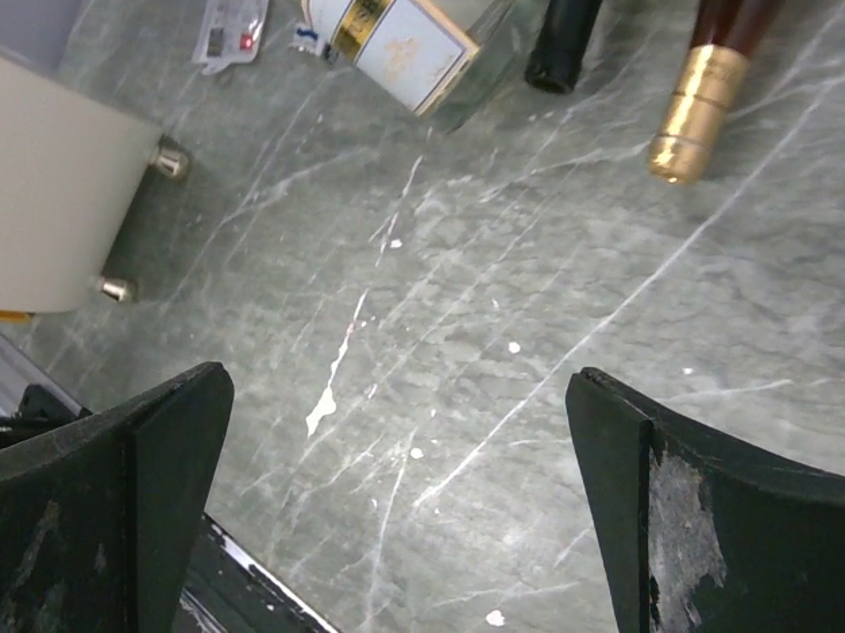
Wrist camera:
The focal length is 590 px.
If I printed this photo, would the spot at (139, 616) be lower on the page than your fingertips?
Yes.
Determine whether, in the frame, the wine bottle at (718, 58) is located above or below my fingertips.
The wine bottle at (718, 58) appears above the fingertips in the frame.
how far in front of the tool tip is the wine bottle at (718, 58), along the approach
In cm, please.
Looks like 18.9 centimetres.
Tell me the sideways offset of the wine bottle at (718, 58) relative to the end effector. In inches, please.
Approximately 5.8 inches to the right.
